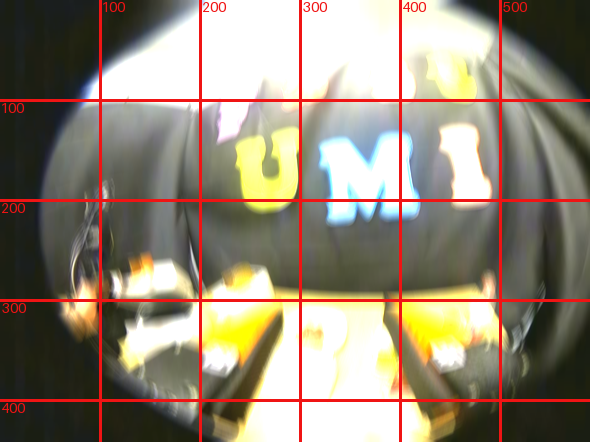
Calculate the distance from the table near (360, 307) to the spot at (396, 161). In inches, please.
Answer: About 22.7 in
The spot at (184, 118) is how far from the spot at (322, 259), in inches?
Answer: About 51.4 in
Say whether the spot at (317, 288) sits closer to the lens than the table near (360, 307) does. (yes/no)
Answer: No
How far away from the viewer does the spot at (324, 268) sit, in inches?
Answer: About 29.0 in
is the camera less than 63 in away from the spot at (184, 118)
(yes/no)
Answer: Yes
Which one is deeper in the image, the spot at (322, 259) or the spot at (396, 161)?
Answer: The spot at (322, 259)
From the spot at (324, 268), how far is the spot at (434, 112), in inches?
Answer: About 32.3 in
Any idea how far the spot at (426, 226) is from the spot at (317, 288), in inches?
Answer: About 19.7 in
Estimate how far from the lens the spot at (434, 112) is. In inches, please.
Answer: About 19.4 in
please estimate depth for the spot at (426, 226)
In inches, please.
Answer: About 22.1 in
